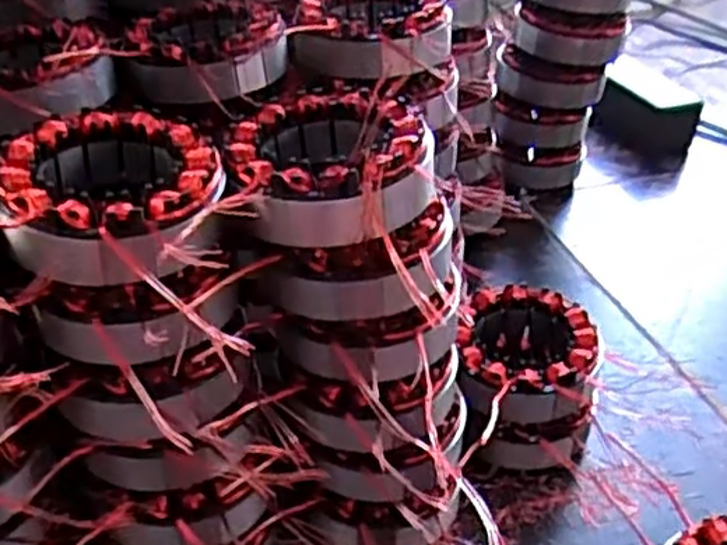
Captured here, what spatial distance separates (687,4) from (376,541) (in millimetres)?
966

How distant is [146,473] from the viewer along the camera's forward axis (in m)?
0.388

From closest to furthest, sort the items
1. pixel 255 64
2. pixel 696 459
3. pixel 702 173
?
pixel 255 64, pixel 696 459, pixel 702 173

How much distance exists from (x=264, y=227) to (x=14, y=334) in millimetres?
111

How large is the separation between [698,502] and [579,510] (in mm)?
70

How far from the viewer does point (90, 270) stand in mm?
316

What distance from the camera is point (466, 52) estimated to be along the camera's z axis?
0.635 metres

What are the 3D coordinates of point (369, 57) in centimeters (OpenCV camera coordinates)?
(0.3, -11.5, 46.8)

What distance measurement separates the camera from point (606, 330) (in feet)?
2.047

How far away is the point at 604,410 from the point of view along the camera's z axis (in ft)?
1.801

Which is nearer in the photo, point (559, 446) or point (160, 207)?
point (160, 207)

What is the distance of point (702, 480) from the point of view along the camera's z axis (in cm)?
51.0

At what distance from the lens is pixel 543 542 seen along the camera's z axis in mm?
472

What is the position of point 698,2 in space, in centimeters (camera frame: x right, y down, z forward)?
(44.3, -35.8, 117.0)

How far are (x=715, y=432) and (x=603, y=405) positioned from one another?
66 mm

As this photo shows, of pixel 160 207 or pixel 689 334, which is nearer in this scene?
pixel 160 207

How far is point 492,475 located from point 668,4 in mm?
861

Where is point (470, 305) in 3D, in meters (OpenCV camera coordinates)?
(0.063, 0.019, 0.522)

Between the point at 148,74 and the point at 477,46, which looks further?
the point at 477,46

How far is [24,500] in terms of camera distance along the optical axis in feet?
1.210

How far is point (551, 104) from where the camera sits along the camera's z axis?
70.6 cm

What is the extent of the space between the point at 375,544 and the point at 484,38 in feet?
1.232

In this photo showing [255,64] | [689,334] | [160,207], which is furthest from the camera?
[689,334]
